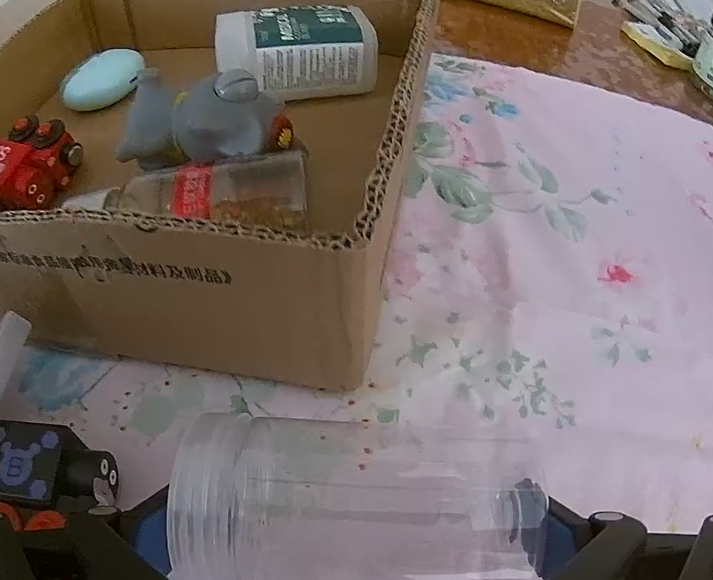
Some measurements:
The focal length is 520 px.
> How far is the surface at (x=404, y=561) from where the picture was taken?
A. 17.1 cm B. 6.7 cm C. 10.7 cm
C
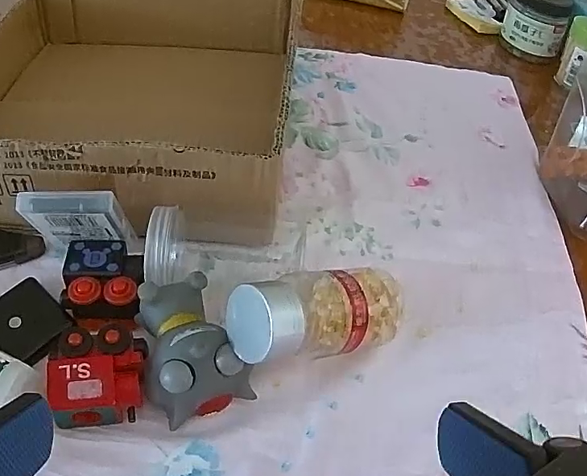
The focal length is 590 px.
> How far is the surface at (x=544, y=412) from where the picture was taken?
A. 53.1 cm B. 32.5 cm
B
